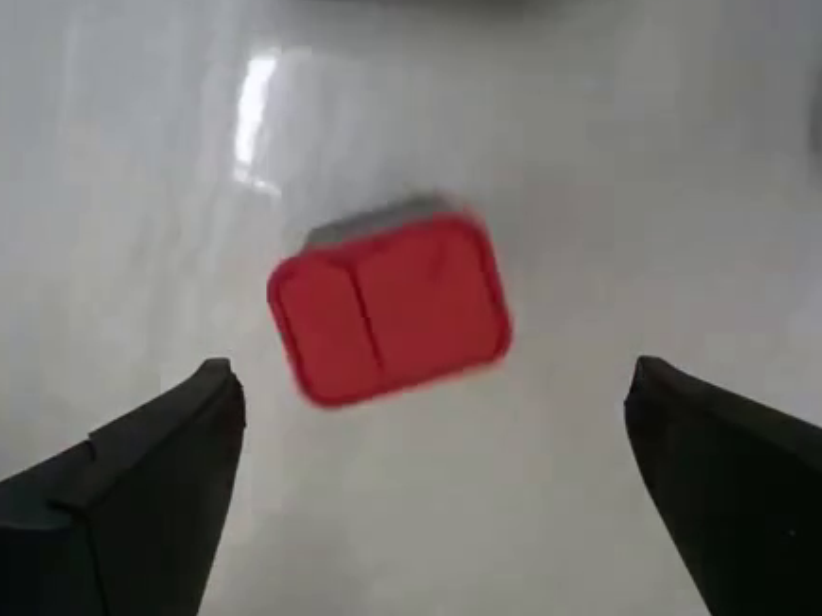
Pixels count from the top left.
* **TCP to the loose red container @ (390,308) along tool axis:** 7 centimetres
